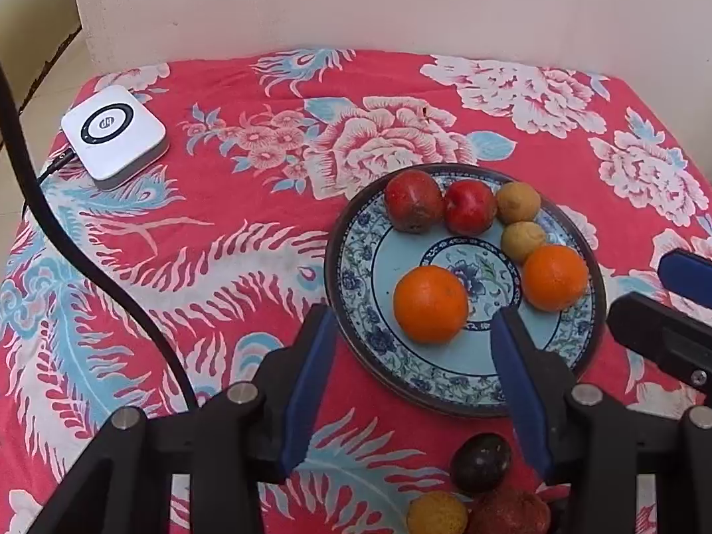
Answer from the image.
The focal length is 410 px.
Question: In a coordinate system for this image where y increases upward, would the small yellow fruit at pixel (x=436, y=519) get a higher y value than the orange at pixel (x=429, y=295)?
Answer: No.

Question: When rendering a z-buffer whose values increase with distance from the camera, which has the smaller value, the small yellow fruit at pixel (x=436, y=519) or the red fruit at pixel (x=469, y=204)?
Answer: The small yellow fruit.

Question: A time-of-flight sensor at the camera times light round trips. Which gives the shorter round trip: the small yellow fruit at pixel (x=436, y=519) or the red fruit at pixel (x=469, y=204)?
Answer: The small yellow fruit.

